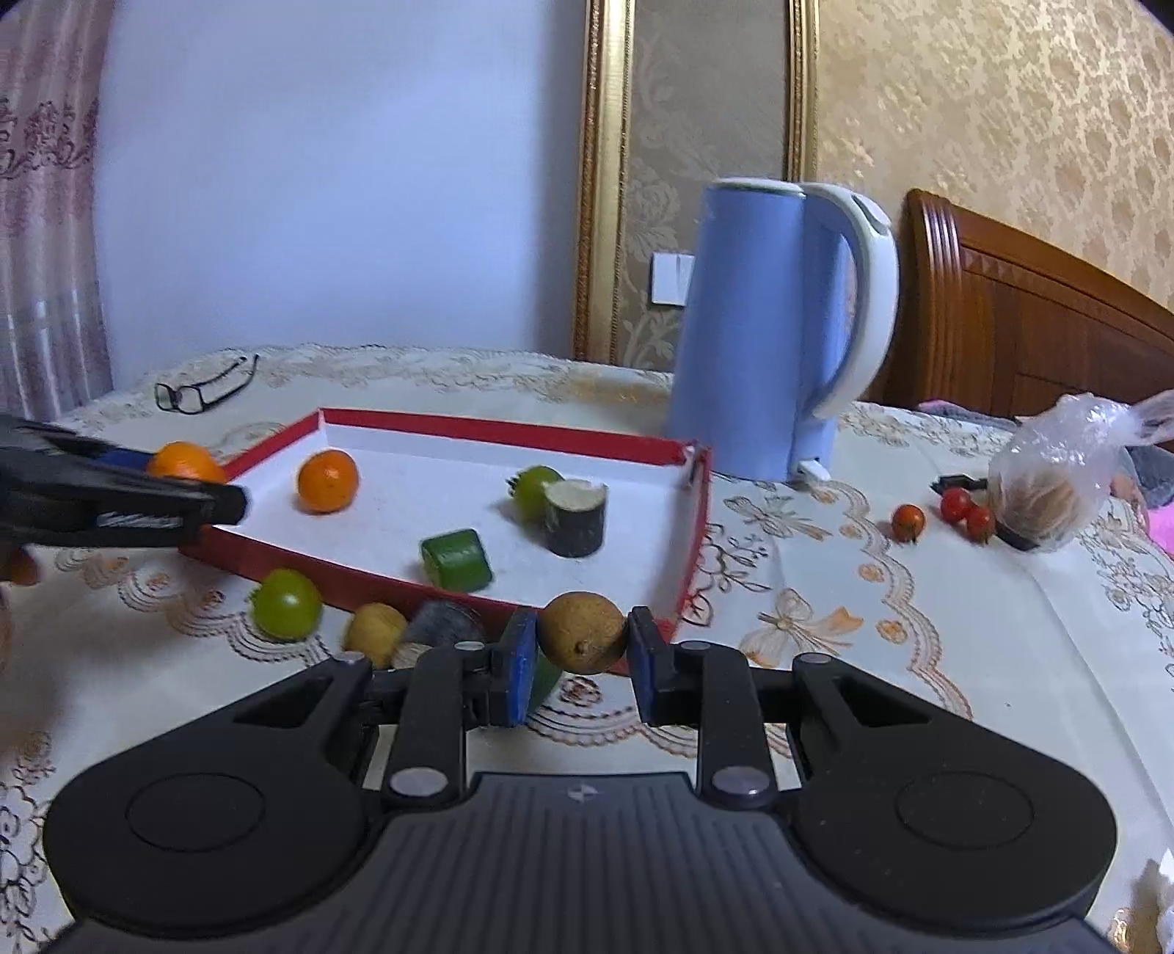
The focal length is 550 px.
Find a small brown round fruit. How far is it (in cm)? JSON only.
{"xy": [581, 633], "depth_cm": 13.2}
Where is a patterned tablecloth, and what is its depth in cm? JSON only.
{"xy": [843, 588], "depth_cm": 28.8}
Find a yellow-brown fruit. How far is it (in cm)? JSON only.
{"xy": [376, 633], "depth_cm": 21.9}
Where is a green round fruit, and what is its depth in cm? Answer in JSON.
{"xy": [286, 604], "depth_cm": 22.5}
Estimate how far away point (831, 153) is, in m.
0.807
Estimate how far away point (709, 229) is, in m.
0.379
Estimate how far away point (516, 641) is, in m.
0.111
